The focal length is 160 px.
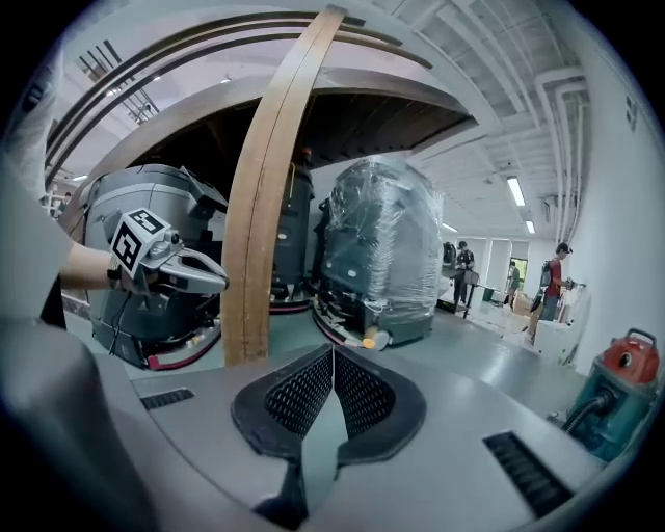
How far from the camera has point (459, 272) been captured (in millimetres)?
1728

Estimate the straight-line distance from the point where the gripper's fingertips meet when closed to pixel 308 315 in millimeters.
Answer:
1079

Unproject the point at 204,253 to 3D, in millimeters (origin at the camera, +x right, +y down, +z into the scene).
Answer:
(-528, -62, 535)

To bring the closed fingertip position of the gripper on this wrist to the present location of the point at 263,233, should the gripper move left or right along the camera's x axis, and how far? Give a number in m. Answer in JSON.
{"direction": "left", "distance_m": 0.195}

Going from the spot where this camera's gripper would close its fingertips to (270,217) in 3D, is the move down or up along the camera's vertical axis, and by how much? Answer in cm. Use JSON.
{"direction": "up", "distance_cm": 19.9}

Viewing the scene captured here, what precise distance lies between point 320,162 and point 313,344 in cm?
184.3

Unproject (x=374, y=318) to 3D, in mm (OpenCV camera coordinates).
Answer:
(217, 267, 796)

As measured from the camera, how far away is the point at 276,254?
994mm

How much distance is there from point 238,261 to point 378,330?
71.8cm

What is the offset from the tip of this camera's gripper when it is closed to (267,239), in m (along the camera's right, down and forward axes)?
(-0.184, -0.136, 0.326)

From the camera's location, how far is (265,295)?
17.87 inches

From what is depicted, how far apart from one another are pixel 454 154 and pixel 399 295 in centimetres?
269.8

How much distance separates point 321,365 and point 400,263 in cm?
74.5

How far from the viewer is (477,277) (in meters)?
1.719

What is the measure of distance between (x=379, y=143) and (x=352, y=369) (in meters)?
2.310

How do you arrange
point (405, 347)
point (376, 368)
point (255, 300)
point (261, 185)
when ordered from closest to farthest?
1. point (376, 368)
2. point (261, 185)
3. point (255, 300)
4. point (405, 347)

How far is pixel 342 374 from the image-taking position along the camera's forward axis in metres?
0.094

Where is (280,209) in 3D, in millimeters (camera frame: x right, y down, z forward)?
(-157, -172, 431)

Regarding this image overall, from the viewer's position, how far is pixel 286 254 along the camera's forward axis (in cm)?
102.4

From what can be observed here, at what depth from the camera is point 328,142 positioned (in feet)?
4.228

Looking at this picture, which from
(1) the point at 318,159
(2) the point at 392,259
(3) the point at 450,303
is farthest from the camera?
(3) the point at 450,303

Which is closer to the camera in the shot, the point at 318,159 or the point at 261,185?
the point at 261,185

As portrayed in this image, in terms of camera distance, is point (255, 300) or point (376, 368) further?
point (255, 300)

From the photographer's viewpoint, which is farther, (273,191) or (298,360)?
(273,191)

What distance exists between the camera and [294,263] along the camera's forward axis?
1071 millimetres

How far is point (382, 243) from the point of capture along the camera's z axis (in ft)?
2.385

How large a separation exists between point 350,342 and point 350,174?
90.8 centimetres
